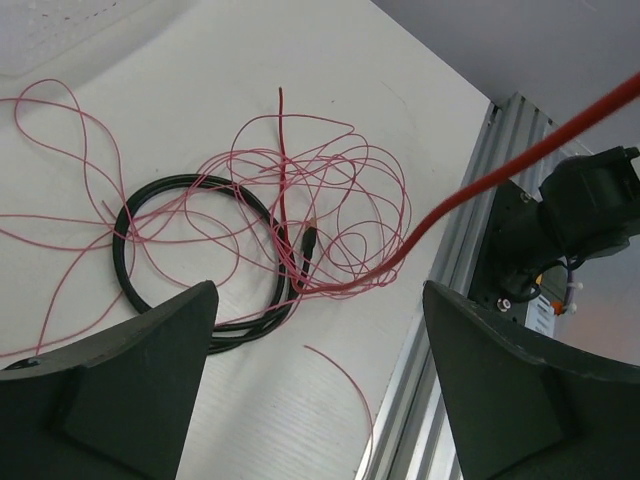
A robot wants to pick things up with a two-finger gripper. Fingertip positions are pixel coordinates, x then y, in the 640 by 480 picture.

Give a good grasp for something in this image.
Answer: [[93, 276], [155, 273]]

